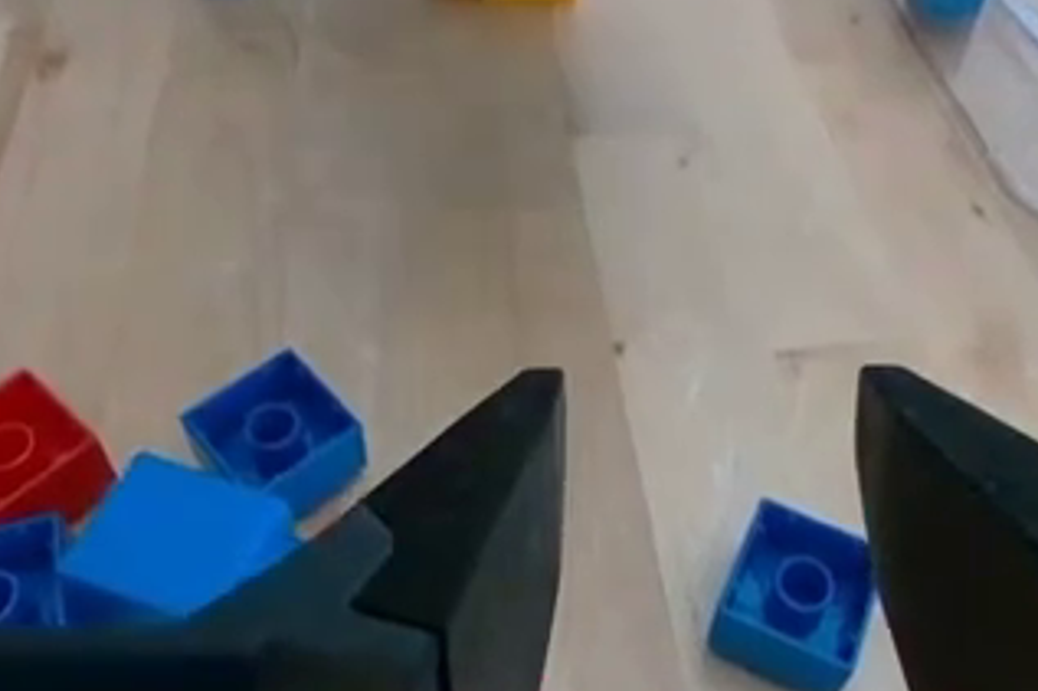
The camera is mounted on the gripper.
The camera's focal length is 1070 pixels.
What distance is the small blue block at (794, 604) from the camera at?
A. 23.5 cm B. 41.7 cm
A. 23.5 cm
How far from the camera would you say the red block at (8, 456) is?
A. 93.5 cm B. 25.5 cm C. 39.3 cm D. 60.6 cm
B. 25.5 cm
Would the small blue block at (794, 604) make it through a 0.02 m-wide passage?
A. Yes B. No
B. No
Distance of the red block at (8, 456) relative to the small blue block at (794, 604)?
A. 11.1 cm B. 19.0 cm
B. 19.0 cm
